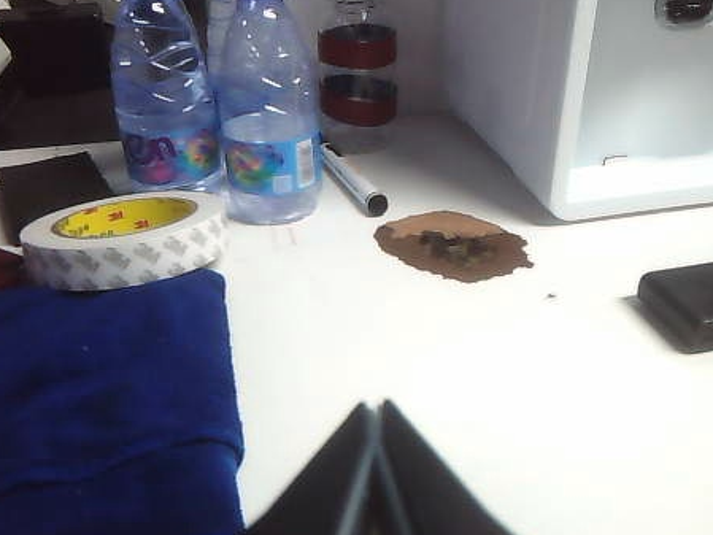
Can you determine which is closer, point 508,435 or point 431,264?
point 508,435

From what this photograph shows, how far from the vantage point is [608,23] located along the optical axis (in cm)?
44.0

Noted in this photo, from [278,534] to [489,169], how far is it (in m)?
0.490

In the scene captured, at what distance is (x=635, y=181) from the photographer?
491 millimetres

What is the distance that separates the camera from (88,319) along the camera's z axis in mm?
367

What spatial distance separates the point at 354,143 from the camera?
0.572 m

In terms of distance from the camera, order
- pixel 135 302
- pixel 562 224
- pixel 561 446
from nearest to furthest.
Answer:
pixel 561 446 < pixel 135 302 < pixel 562 224

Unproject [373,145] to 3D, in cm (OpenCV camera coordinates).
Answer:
(1.4, -9.8, 57.5)

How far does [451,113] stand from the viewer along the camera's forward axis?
2.064 feet

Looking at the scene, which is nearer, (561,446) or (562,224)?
(561,446)

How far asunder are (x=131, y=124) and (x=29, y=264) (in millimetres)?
129

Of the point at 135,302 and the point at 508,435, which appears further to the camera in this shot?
the point at 135,302

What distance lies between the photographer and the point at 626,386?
0.332m

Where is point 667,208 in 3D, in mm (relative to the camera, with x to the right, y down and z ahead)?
(216, -41, 495)

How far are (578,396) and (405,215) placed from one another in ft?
0.630

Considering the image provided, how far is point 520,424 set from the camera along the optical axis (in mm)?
312

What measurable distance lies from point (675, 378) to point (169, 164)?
0.346 meters

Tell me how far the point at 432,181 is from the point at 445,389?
0.223 m

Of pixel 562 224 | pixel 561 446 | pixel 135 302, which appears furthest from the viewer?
pixel 562 224

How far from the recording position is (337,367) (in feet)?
1.144

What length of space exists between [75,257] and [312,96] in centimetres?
18.4

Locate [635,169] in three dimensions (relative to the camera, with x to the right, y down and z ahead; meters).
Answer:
(0.199, -0.070, 0.509)

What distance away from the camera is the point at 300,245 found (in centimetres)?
45.0
